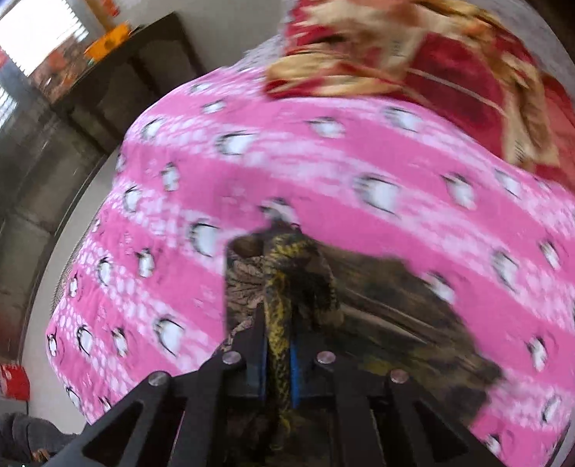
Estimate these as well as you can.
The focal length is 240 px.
depth of the spot at pixel 428,181
In mm, please. Answer in JSON.
Answer:
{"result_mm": 243}
From this vantage point, how far off is the spot at pixel 336,165, in mm? Answer in JSON.
Answer:
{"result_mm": 254}
depth of the spot at pixel 91,386
In mm, please. Answer in JSON.
Answer:
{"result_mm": 238}
camera to the spot at pixel 348,194 distance pls
In mm, please. Answer in JSON.
Answer:
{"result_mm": 243}
So how far is the spot at pixel 348,194 from the spot at pixel 336,165, in mm? Answer in JSON.
Answer:
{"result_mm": 38}
Identify the one closer to the camera: the spot at pixel 435,147 or the spot at pixel 438,359. Answer in JSON.
Answer:
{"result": "spot at pixel 438,359"}
What's the distance from my viewpoint to the spot at pixel 386,74, in mm? Answer in JSON.
Answer:
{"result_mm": 317}
